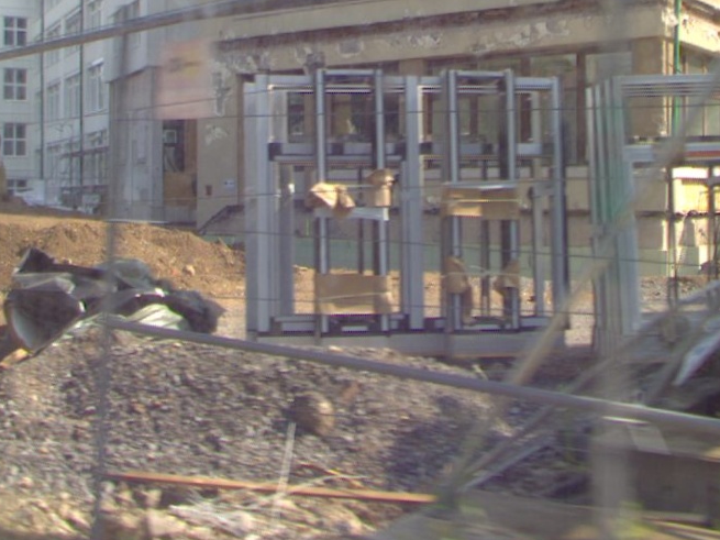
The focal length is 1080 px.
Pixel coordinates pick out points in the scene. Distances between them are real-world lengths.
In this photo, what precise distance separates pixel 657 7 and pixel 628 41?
0.96 metres

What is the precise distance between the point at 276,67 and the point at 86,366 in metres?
21.5

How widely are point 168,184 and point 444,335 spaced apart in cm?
3403

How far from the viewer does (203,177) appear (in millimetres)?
29914

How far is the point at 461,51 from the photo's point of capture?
25.1 meters

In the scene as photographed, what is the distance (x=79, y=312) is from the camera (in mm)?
8413

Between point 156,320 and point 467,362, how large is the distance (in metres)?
2.70

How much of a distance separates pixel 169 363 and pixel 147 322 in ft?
4.90

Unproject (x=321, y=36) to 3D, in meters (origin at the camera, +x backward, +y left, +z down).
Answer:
(-27.50, 1.01, -5.80)

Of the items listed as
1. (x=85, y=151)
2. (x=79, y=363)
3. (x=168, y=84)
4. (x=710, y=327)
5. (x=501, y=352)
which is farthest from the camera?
(x=85, y=151)

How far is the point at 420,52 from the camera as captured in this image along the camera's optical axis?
25.6 metres

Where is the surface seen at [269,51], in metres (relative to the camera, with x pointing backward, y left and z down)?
(-28.53, 2.46, -5.65)

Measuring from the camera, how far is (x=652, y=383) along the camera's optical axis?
26.0ft

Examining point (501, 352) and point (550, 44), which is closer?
point (501, 352)

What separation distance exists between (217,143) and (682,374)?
953 inches

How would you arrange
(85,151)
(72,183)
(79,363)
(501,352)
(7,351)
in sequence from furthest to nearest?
(72,183)
(85,151)
(501,352)
(7,351)
(79,363)

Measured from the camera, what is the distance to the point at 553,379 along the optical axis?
31.8 feet

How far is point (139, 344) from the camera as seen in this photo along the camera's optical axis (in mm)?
7587

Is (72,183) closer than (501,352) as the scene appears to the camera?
No

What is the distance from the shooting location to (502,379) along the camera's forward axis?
30.8ft

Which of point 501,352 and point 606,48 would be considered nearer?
point 501,352

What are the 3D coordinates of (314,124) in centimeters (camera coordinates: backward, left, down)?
(-2770, 120, -361)

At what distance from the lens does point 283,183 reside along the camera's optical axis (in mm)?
8938
